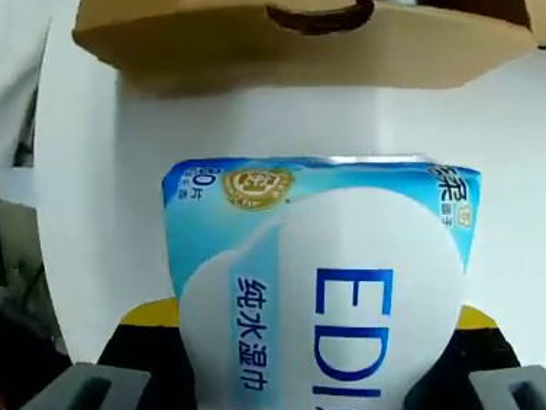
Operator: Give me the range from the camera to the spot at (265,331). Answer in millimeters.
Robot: 68 mm.
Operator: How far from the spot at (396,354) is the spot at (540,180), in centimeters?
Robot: 19.7 cm.
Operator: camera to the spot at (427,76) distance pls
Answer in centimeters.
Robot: 12.2 cm.
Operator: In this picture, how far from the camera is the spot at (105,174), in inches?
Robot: 6.5 in.
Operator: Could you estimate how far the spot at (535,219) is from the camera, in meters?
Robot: 0.161 m.
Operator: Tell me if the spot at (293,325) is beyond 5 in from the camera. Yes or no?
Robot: No.
